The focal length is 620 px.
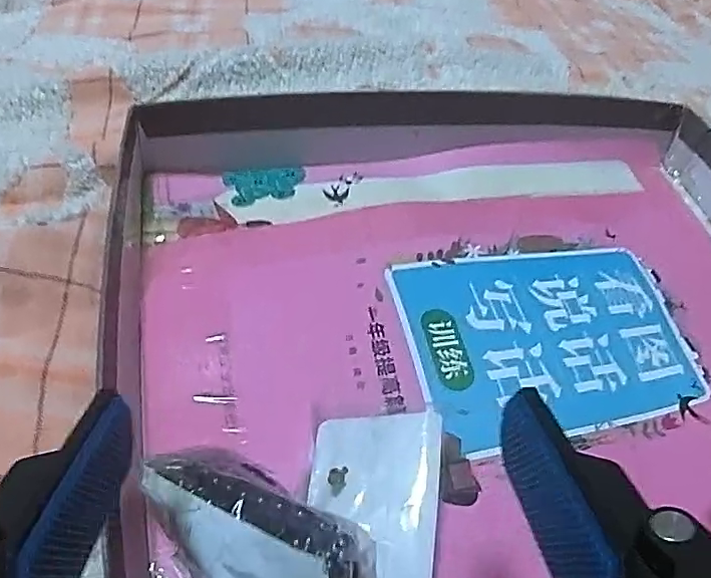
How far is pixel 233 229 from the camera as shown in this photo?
0.249m

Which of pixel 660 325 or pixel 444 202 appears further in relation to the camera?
pixel 444 202

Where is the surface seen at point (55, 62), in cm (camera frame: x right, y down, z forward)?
(-17.7, -13.3, 31.8)

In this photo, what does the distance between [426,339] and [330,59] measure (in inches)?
8.10

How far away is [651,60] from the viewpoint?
0.438 metres

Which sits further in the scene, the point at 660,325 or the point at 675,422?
the point at 660,325

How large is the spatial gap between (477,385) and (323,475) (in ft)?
0.216

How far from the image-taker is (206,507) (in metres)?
0.135

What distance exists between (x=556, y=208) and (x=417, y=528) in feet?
0.592

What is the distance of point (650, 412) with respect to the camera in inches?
8.38

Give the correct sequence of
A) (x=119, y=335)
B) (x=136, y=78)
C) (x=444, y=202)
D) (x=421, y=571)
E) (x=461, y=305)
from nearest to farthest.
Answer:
1. (x=421, y=571)
2. (x=119, y=335)
3. (x=461, y=305)
4. (x=444, y=202)
5. (x=136, y=78)

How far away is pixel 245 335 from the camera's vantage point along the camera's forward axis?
21.6cm

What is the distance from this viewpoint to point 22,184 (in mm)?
243

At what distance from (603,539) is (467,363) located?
14.2cm

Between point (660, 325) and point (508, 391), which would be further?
point (660, 325)

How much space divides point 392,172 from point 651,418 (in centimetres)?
16.0

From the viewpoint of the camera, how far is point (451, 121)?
0.289 metres

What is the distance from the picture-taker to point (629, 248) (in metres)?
0.273

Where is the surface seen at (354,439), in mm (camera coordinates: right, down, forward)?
(0, 45, 182)

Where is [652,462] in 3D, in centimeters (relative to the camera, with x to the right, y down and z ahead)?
(10.7, 6.3, 19.9)

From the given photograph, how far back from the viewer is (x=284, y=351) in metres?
0.212

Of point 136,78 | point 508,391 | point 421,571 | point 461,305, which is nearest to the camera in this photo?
point 421,571

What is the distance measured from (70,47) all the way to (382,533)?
1.091 feet
